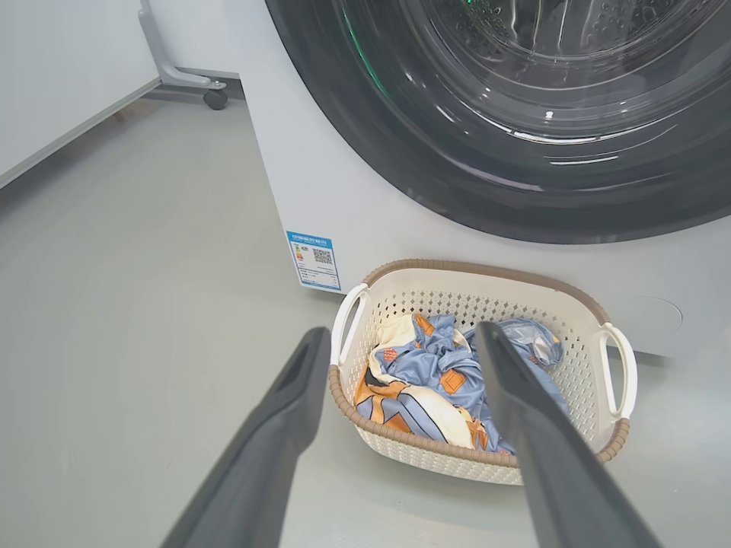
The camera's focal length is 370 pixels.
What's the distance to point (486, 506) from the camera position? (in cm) ~40.8 centimetres.
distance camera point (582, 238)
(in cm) ~33.9 centimetres.
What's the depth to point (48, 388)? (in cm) ~53.3 centimetres.
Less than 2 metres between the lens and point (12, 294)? Yes.
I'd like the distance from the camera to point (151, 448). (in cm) ~47.3 centimetres.
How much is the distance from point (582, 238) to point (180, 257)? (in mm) ~639 millimetres.
